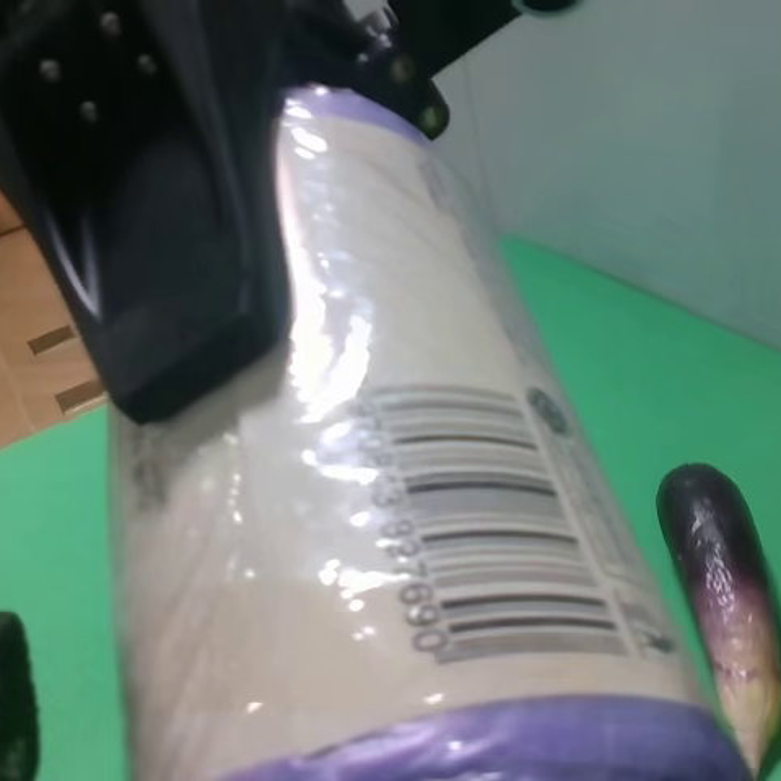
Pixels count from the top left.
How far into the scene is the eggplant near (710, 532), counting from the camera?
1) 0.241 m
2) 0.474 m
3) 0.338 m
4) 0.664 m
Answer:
2
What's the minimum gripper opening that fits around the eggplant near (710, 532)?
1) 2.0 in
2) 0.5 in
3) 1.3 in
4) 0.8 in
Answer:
3
